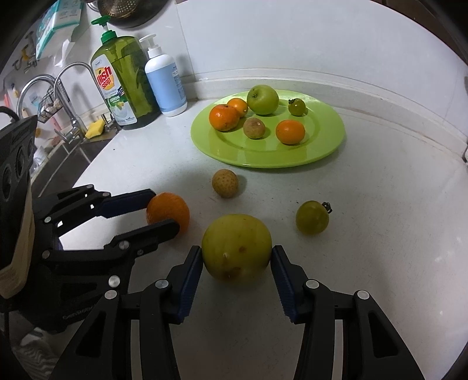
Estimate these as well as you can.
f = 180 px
the depth at the small orange at (164, 206), in cm? Answer in JSON.

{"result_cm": 13.9}

depth from camera for the green dish-soap bottle
Answer in cm. Answer in JSON.

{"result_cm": 25.0}

How far is the big yellow-green fruit at (236, 243) located from the green dish-soap bottle at (124, 90), in cm? Answer in JSON.

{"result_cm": 35.6}

Please compute the straight-line distance between the small orange at (164, 206) and the green plate at (231, 147). Answer in cm. Answer in JSON.

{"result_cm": 11.4}

need width of the big yellow-green fruit at (236, 243)
Answer in cm. Answer in JSON.

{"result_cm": 4.4}

